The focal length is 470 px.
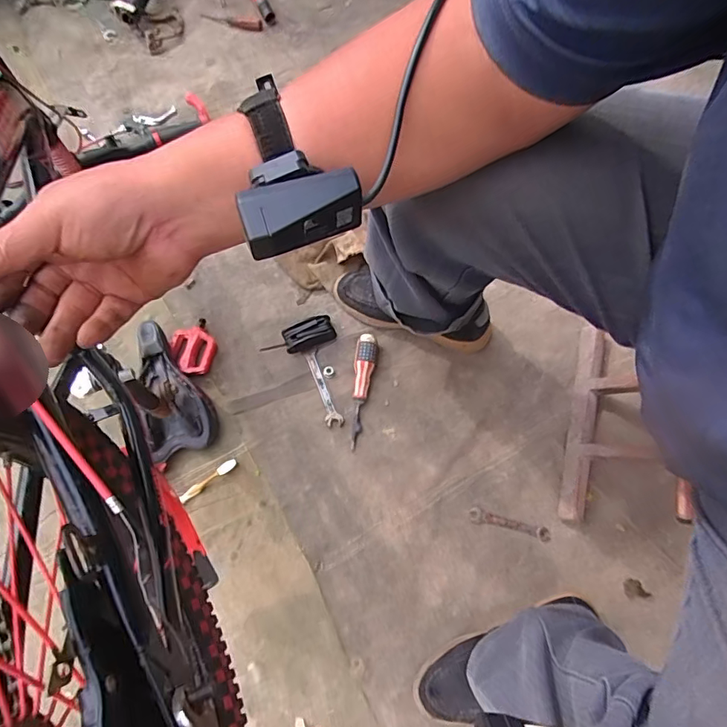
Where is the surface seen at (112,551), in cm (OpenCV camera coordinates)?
(-15.2, 11.4, 27.7)

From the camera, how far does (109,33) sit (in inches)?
42.45

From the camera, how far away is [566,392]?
77.6cm

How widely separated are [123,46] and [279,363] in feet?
2.749

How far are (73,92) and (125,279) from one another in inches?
40.44

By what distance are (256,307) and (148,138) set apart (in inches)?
16.94

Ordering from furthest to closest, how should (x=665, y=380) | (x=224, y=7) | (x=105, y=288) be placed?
1. (x=224, y=7)
2. (x=105, y=288)
3. (x=665, y=380)

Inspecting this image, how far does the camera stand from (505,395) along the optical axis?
2.554ft

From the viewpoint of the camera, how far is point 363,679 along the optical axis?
631 millimetres

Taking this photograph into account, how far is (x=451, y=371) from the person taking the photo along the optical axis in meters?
0.794

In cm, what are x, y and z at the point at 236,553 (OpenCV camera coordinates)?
(-19.2, 28.9, 69.2)

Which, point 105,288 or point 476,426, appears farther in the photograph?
point 476,426

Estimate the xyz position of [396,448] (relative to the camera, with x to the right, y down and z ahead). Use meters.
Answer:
(0.053, 0.139, 0.746)

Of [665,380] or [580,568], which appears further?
[580,568]

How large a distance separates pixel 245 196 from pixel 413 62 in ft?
0.388

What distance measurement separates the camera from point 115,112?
3.301 ft

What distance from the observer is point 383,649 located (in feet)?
2.116

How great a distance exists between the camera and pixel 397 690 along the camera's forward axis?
0.622m

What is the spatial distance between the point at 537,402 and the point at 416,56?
0.611 metres

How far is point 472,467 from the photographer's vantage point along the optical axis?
2.394 feet

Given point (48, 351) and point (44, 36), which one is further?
point (44, 36)

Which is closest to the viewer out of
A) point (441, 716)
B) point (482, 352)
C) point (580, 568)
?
point (441, 716)

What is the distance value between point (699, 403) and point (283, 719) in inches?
25.74
